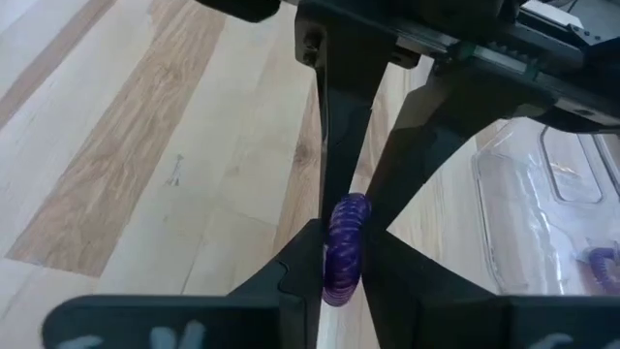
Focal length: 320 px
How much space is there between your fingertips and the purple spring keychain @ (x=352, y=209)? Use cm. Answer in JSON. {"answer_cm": 1.1}
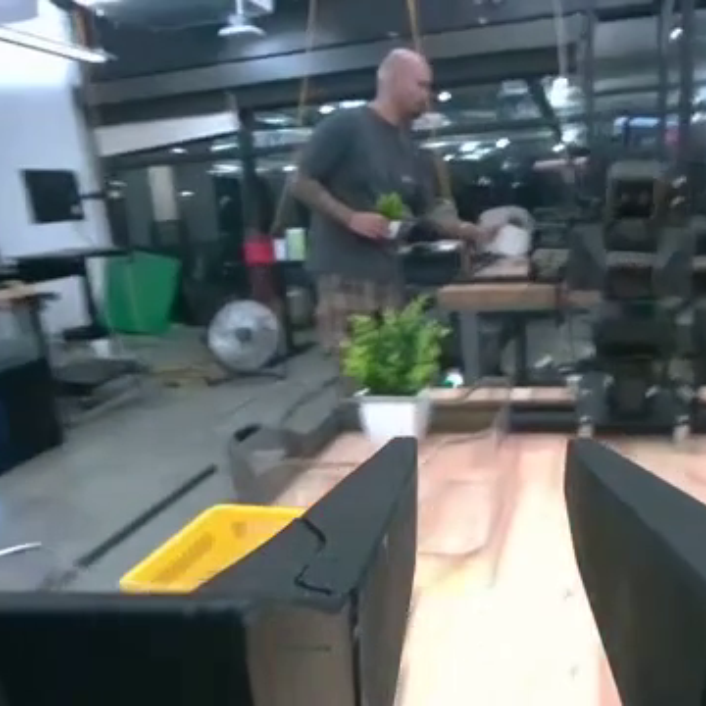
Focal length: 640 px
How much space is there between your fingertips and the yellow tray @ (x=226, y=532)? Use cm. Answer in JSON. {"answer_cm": 44.4}
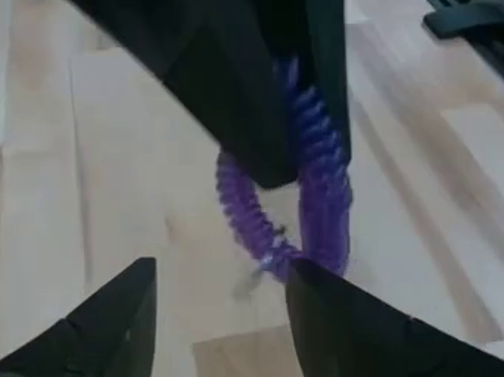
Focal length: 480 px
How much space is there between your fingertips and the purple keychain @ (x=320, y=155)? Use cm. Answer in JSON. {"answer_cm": 3.6}
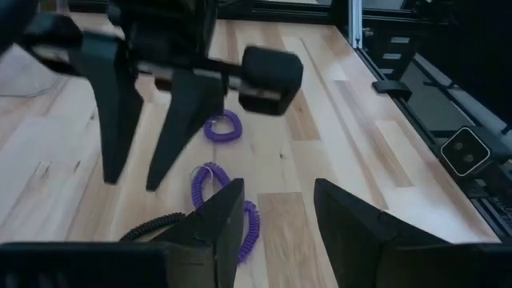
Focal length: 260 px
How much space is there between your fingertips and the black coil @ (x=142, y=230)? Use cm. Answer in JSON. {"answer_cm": 16.0}
